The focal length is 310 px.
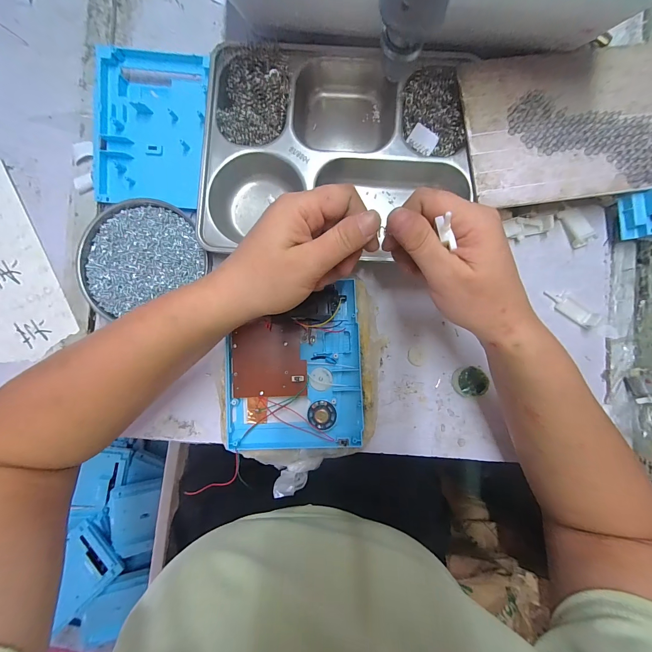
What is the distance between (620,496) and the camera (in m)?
0.233

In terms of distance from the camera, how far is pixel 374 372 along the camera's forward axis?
11.96 inches

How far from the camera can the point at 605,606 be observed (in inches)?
7.87

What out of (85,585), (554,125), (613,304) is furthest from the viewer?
(85,585)

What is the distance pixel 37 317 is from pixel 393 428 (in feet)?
1.365

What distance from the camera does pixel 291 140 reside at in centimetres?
31.8

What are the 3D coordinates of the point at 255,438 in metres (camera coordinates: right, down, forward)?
(-0.071, 0.112, 0.308)

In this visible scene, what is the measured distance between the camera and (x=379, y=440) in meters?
0.336

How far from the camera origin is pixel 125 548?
646 millimetres

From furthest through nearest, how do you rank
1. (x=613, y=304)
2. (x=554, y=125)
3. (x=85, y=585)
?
1. (x=85, y=585)
2. (x=613, y=304)
3. (x=554, y=125)

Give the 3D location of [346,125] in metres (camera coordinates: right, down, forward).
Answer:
(0.023, -0.229, 0.351)

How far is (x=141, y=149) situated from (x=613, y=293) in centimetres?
54.8

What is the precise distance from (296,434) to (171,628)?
0.155m

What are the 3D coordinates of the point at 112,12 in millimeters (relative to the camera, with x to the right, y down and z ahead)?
(-246, -362, 355)

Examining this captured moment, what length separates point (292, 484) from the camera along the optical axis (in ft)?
0.983

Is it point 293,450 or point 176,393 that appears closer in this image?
point 293,450

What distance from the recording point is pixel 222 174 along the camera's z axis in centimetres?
31.8

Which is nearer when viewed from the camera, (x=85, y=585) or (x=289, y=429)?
(x=289, y=429)

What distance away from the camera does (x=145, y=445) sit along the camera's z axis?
0.774 m

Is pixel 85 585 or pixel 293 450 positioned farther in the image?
pixel 85 585

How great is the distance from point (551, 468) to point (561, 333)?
16.4cm

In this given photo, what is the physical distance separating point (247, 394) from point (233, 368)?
0.095 feet

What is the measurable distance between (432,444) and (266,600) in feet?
0.694
